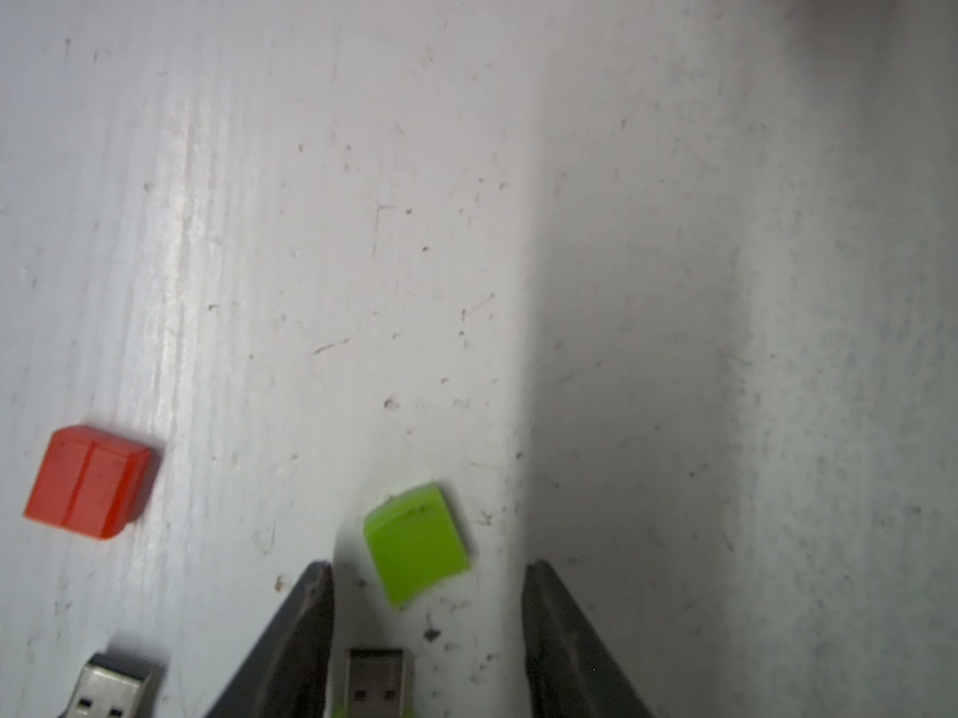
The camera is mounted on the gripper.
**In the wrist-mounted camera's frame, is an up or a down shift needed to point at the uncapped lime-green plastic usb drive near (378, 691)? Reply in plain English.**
Move down in the image.

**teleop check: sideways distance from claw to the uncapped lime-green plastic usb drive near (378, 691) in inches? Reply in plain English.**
For the uncapped lime-green plastic usb drive near (378, 691): 0.4 inches to the left.

